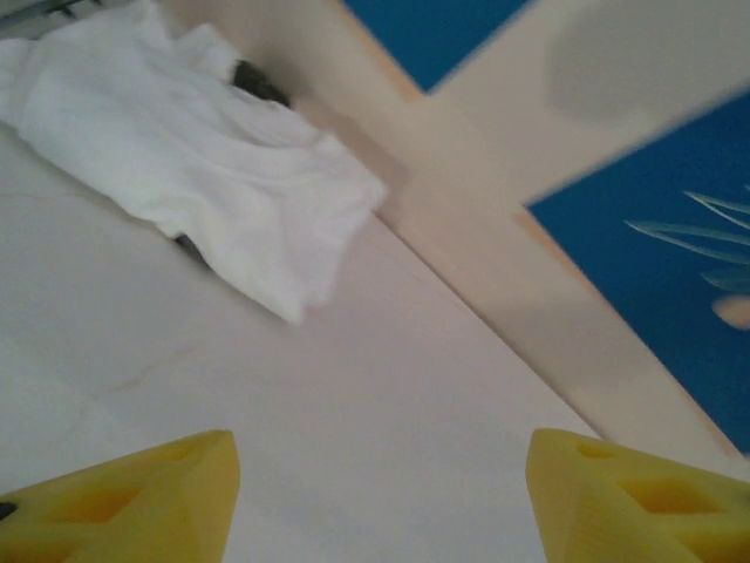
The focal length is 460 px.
sideways move to the cloth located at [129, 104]	Left by 0.155 m
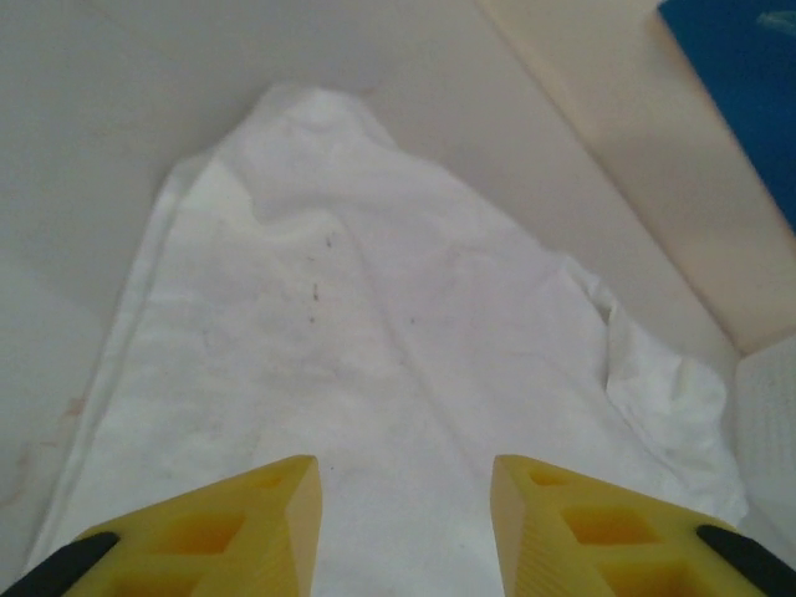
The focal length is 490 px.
sideways move to the cloth located at [330, 304]	Left by 0.043 m
